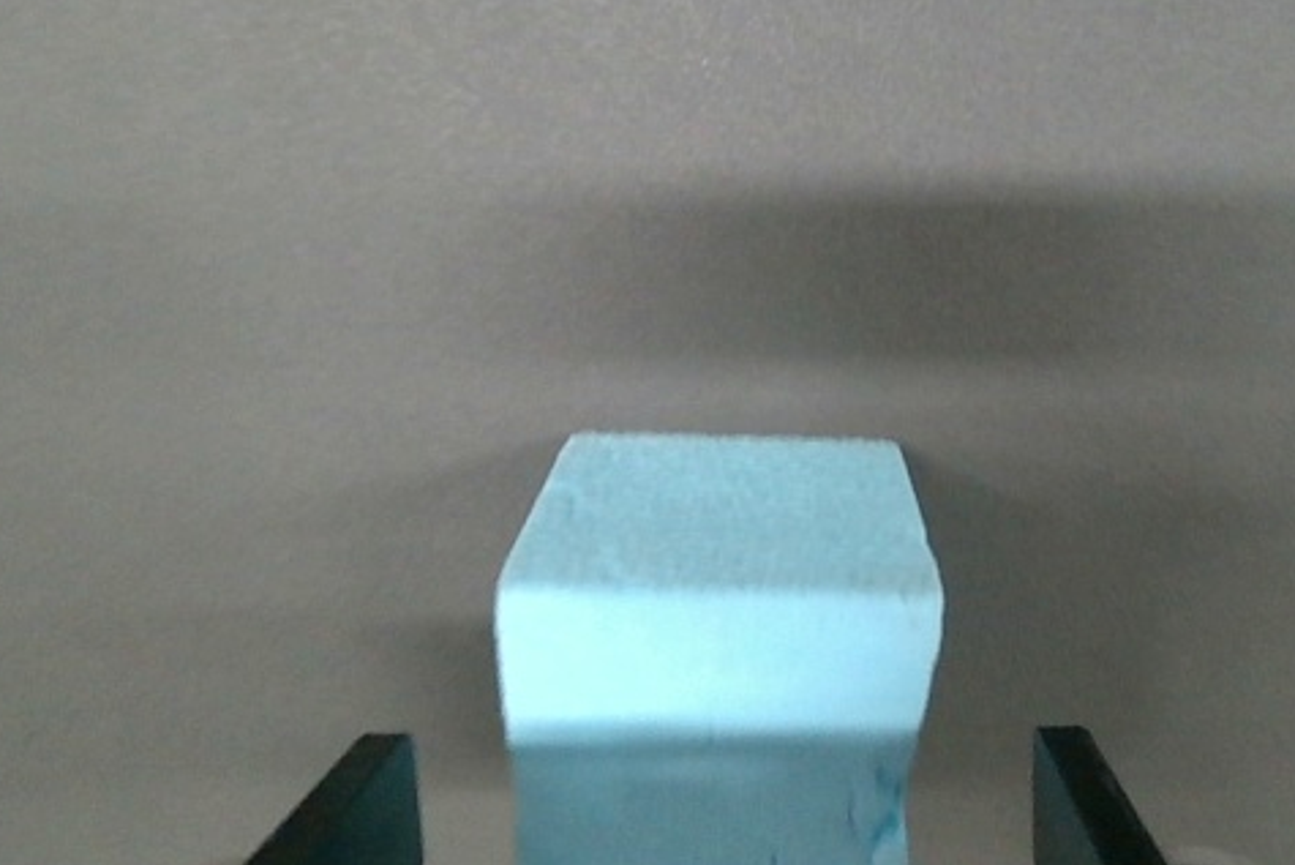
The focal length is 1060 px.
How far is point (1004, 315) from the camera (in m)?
0.179
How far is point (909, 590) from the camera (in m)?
0.130
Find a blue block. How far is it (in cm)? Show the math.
Location: (718, 604)
Endpoints: (501, 701), (924, 705)
Size in pixels = sqrt((924 - 501)^2 + (705 - 701)^2) = 423 px
Actual size ≈ 5.3 cm
Distance = focal length * actual size / size in pixels = 1060 * 5.3 / 423 = 13.3 cm
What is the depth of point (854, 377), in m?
0.182
